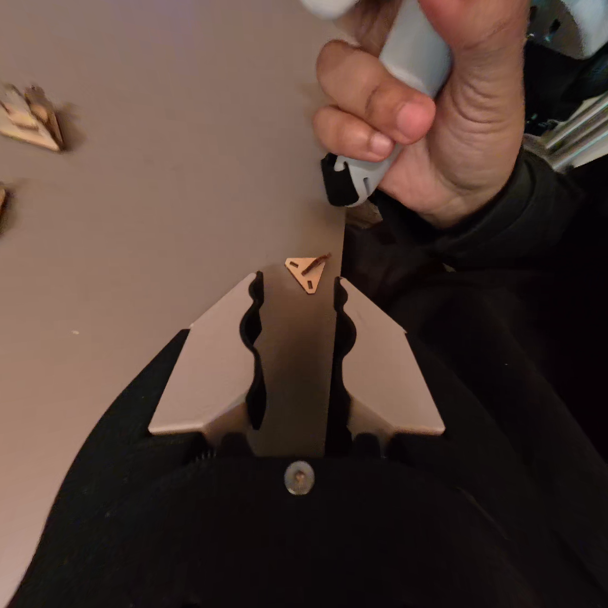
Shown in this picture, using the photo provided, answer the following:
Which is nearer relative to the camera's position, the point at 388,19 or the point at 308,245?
the point at 388,19

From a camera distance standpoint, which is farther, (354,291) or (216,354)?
(354,291)

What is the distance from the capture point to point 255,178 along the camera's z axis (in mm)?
189

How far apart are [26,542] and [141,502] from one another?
0.107 m

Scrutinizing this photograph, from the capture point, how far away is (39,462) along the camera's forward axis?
106 millimetres

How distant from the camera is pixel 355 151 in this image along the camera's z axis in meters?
0.119

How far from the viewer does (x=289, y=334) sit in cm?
16.0

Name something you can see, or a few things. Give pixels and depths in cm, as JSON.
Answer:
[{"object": "grey table", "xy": [148, 197], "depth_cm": 15.7}]

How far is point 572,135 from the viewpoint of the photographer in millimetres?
2082

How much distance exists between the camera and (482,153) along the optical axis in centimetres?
12.1

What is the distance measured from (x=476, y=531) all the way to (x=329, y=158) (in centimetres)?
16.0

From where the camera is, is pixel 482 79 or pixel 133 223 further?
pixel 133 223

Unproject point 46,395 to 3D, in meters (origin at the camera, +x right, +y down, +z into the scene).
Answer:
(-0.114, 0.040, 0.113)

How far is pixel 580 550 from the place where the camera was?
0.337 ft

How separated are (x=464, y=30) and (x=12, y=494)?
22.8 centimetres

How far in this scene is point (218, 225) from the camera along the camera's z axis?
167mm

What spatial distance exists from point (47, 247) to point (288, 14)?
33.3cm

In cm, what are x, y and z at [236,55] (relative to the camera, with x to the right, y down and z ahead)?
(-5.9, -21.8, 22.4)
